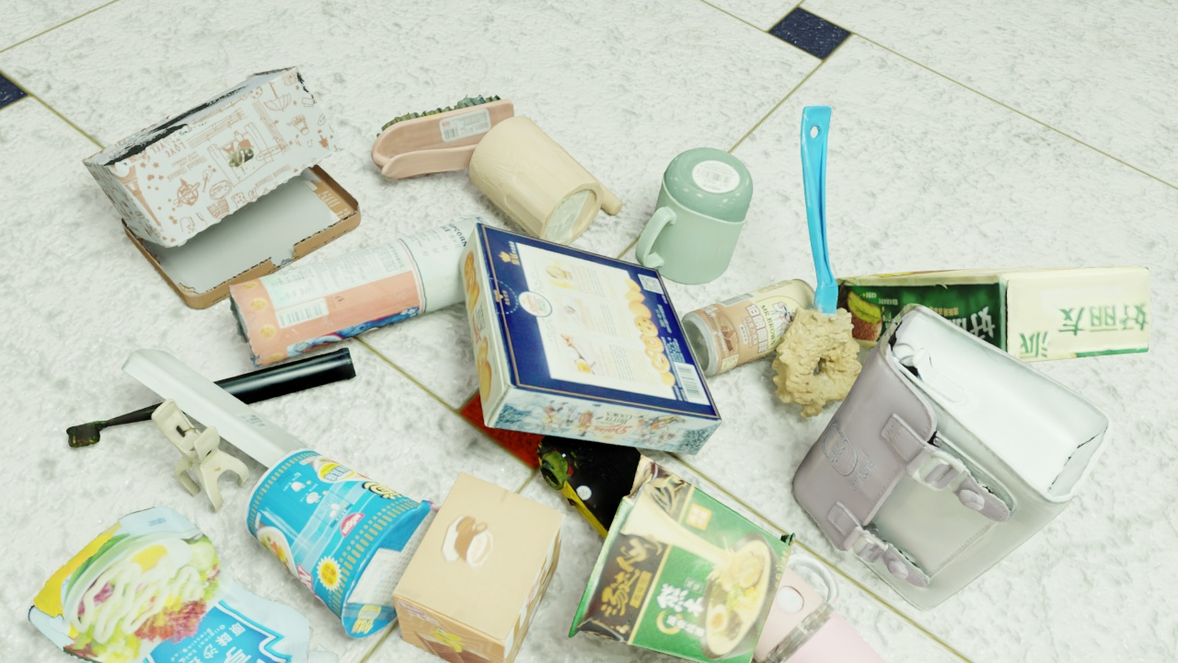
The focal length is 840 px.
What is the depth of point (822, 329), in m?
0.673
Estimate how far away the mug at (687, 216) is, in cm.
77.1
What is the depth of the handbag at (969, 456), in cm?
58.6
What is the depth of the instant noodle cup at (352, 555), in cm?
57.6
